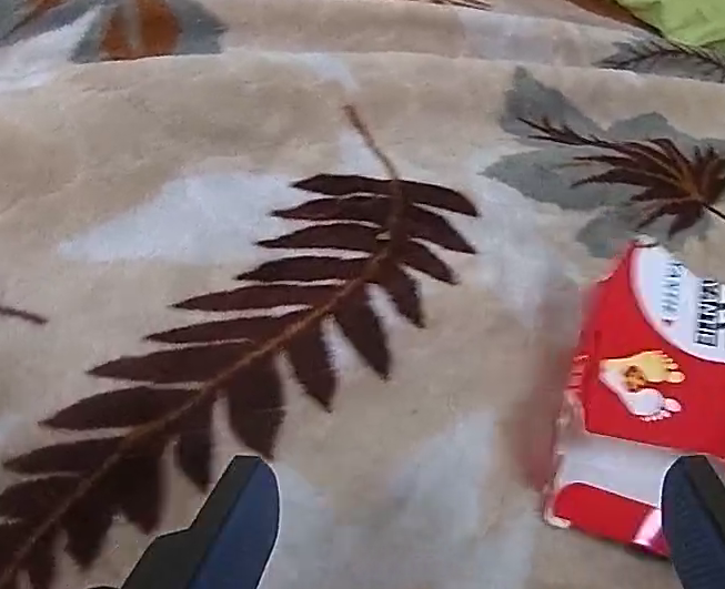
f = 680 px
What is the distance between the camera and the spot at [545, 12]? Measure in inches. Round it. Its depth is about 15 inches.
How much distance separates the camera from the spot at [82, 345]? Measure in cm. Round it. It's 17 centimeters away.
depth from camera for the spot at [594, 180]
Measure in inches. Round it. It's roughly 11 inches from the lens.
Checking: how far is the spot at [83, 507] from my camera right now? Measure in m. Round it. Depth: 0.14 meters.
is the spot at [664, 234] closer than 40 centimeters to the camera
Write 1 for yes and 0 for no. 1
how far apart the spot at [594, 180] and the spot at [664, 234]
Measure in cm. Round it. Looks like 4 centimeters.
